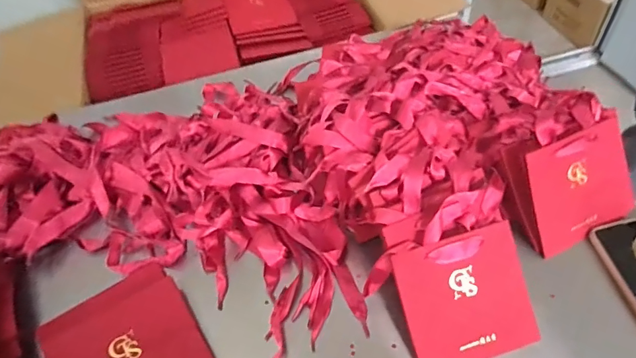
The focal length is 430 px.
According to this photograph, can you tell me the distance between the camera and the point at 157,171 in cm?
61.6

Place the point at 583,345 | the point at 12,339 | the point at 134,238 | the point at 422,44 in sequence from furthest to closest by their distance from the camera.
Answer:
the point at 422,44 → the point at 134,238 → the point at 12,339 → the point at 583,345

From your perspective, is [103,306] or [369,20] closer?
[103,306]

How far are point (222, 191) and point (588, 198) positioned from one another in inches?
18.40

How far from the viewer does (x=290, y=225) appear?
0.567m

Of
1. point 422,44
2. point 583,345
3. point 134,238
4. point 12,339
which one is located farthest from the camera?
point 422,44

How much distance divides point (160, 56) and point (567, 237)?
811 millimetres

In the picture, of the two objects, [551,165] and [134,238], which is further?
[134,238]

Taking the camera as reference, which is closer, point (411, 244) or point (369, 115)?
point (411, 244)

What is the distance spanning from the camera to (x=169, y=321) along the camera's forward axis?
19.72 inches

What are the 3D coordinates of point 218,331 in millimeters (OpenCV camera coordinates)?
(-110, 172, 494)

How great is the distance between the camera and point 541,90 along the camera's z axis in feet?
1.883

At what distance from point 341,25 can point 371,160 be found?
0.541 meters

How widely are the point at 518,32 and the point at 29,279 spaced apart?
8.246 ft

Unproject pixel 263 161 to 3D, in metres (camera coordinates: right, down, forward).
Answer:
(-0.068, -0.022, 0.592)

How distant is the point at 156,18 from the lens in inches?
39.07

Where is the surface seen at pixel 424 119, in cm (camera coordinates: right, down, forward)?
(13.1, -7.2, 51.0)

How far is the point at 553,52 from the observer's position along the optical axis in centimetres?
221.4

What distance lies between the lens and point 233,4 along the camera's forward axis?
101.6cm

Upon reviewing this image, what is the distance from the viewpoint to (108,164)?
62.1 cm

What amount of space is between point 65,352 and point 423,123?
1.525 ft

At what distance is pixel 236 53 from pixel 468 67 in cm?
47.7

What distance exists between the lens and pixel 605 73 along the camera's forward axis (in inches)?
70.41
